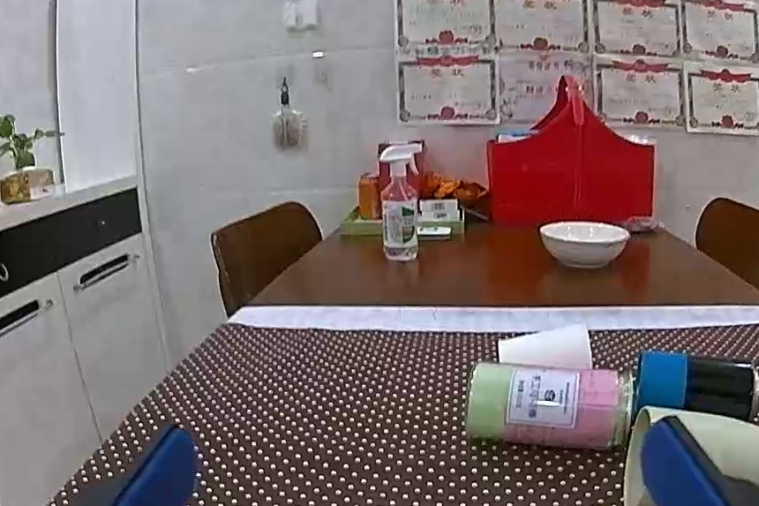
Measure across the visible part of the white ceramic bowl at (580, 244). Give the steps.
Physical size ≈ 14.6 cm
Edges: (544, 245), (625, 245)
Size in pixels = 625 − 544 = 81 px
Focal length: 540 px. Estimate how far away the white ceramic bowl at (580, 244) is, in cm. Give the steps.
Depth = focal length × physical size / size in pixels = 540 × 14.6 / 81 = 97.3 cm
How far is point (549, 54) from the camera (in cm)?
137.3
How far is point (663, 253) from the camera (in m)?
1.025
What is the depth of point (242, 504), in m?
0.372
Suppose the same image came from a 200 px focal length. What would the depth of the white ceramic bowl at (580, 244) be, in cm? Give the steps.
Depth = focal length × physical size / size in pixels = 200 × 14.6 / 81 = 36.0 cm
